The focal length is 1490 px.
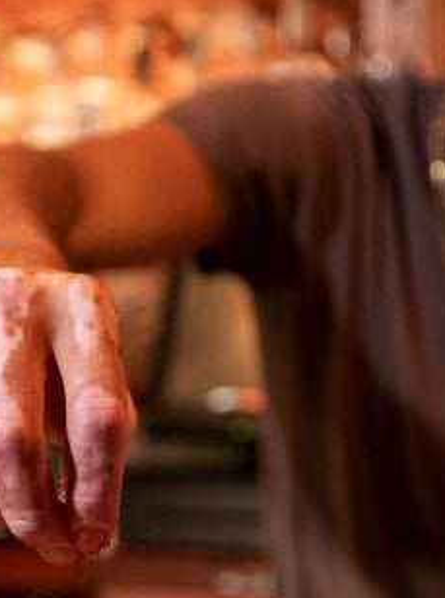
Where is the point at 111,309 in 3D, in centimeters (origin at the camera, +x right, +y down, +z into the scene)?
(-6, 1, 86)

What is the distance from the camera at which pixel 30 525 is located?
0.80m

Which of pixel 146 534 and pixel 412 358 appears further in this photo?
pixel 146 534

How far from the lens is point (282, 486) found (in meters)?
1.77

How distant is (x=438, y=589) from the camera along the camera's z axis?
1.68 meters

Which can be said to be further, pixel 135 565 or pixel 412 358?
pixel 135 565

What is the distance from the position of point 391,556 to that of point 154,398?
1.59 meters

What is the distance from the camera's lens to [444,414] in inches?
66.2

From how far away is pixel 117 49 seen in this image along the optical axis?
3.52 m

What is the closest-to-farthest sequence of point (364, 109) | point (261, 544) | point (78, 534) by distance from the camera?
point (78, 534) → point (364, 109) → point (261, 544)

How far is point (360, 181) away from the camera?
1.75 m

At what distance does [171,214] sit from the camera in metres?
1.49

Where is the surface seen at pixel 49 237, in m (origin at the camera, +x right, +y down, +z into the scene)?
(-0.14, -0.05, 1.20)

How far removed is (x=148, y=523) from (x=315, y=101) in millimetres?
1383

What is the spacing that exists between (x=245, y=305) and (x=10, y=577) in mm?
771

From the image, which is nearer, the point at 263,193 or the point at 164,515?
the point at 263,193

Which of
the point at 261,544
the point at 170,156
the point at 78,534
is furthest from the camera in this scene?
the point at 261,544

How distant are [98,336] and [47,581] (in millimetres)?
2295

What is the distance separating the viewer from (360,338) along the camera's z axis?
5.58 feet

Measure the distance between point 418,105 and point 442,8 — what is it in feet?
3.31

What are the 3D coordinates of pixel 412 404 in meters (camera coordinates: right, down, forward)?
(0.22, 0.12, 1.68)

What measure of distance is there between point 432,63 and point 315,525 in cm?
132

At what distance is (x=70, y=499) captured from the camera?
82 cm
